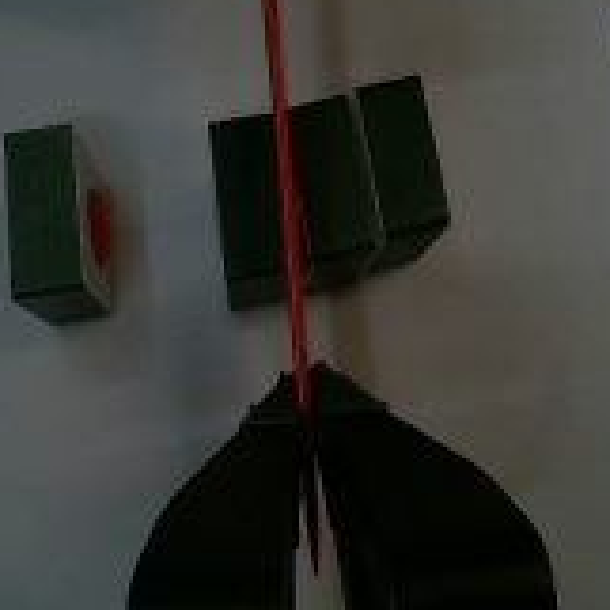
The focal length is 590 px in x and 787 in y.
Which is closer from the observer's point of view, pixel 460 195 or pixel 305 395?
pixel 305 395

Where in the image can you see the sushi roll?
[327, 187]

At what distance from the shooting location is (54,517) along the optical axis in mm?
180

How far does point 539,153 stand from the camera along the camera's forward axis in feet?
0.679

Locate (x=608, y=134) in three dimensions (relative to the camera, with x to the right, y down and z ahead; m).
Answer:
(0.107, -0.045, 0.207)

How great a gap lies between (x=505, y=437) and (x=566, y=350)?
0.100 feet

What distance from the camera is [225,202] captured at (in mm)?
150

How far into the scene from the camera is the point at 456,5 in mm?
215

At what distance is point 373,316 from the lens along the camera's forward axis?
19.6cm

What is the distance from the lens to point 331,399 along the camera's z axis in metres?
0.121

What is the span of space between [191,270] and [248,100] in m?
0.048

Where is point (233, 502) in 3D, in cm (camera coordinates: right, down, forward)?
(-1.1, 2.2, 8.7)

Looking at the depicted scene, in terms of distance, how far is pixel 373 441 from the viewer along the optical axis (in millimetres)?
103

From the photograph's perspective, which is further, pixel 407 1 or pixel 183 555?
pixel 407 1

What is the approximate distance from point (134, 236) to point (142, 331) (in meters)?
0.024

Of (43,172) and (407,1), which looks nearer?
(43,172)

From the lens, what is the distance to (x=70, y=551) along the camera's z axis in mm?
177

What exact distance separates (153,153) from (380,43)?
0.086 metres
